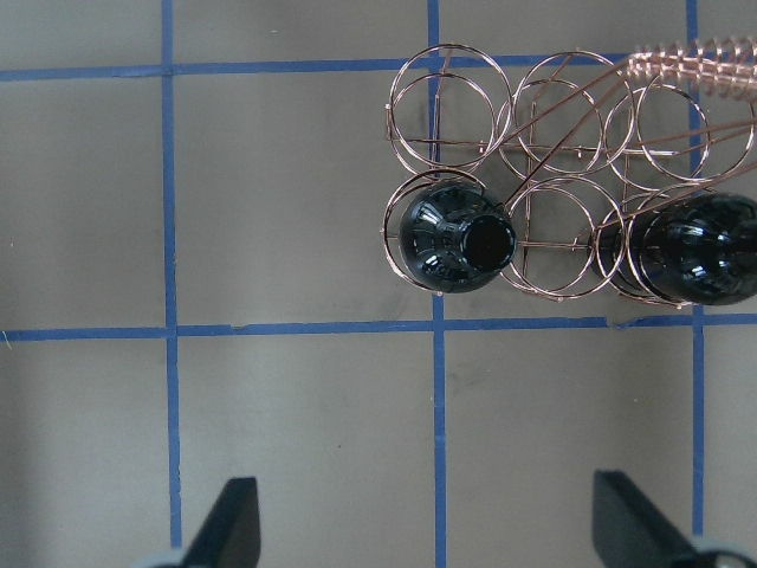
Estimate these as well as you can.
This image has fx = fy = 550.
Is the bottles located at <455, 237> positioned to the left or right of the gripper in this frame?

right

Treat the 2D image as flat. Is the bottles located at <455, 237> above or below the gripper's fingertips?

above

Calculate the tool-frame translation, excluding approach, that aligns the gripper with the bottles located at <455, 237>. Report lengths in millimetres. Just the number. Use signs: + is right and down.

(22, -69)

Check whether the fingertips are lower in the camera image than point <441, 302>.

yes

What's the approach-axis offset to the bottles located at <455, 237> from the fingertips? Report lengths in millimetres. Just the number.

99

